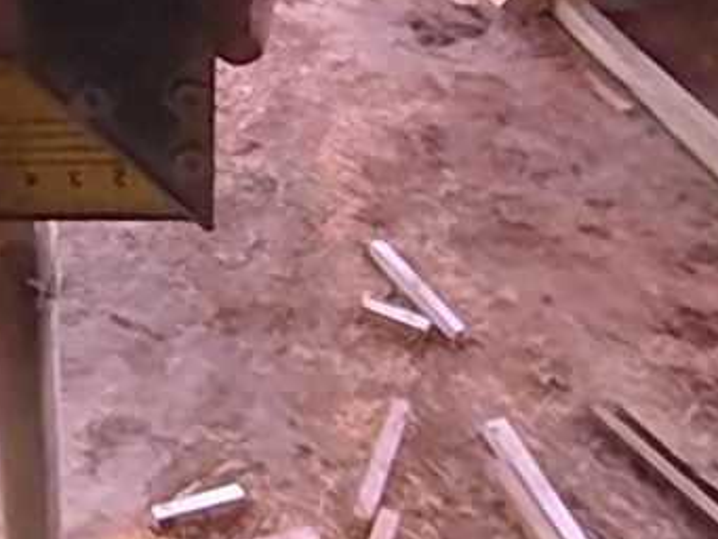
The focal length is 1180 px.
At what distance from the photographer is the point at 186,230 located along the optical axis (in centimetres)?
160.8

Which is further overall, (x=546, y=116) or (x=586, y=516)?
(x=546, y=116)

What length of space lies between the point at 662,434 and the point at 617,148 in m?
0.603

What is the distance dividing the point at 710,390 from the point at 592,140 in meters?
0.540

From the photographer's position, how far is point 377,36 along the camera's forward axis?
6.857 ft

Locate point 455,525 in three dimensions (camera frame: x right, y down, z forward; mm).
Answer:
(95, 269, 1320)

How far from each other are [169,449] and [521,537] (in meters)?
0.381

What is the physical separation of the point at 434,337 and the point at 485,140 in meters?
0.465

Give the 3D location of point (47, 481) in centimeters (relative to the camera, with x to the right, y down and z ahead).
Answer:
(-22.3, 15.3, 83.7)

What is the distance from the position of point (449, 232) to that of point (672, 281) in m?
0.294

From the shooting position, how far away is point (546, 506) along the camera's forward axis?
134.7 centimetres

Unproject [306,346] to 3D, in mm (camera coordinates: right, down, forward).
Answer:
(-69, 95, 1497)

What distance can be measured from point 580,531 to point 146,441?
1.534 ft

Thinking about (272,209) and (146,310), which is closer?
(146,310)

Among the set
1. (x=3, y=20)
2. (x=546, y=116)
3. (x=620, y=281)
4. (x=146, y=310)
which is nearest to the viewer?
(x=3, y=20)

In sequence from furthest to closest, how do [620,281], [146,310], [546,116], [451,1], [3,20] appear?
[451,1]
[546,116]
[620,281]
[146,310]
[3,20]

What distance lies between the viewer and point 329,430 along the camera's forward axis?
4.574ft

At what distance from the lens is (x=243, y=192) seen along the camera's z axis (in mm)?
1710

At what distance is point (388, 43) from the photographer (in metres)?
2.077

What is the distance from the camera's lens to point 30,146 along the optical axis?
0.244 m

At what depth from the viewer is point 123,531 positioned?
122.7cm

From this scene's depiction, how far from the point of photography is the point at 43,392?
796 millimetres

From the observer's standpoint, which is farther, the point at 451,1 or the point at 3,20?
the point at 451,1
